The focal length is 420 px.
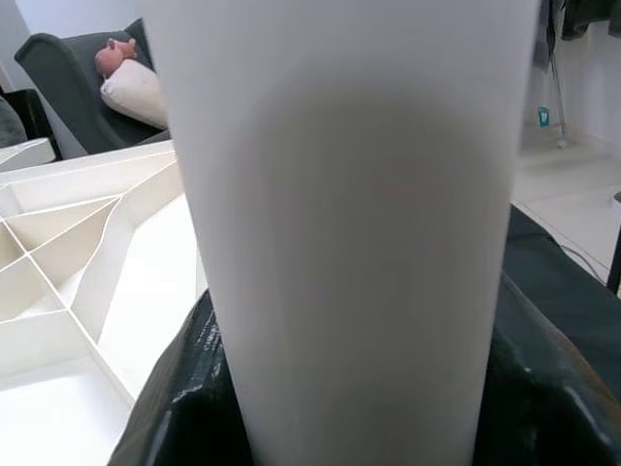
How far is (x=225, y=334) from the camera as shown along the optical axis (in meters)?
0.056

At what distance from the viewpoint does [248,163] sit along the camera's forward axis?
0.050 m

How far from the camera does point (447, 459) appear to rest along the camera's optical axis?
6.0 centimetres

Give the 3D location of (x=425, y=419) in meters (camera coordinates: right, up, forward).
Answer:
(0.015, -0.024, 0.056)

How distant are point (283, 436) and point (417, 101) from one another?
0.046 metres

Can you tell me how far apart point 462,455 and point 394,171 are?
0.042m

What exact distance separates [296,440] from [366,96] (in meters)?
0.045

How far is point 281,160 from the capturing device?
0.048 m

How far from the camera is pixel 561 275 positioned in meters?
0.278

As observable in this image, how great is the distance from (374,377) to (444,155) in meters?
0.028

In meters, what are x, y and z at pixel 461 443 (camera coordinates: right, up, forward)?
(0.021, -0.029, 0.060)

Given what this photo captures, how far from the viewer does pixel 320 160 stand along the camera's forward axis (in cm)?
4.8

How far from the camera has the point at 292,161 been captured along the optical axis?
4.8 centimetres

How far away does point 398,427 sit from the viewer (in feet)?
0.183

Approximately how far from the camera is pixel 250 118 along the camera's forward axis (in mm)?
47

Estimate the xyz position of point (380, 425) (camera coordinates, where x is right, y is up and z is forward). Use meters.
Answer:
(0.009, -0.025, 0.056)

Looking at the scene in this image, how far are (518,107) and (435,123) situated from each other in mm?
13

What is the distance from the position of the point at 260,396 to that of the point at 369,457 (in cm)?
1.7
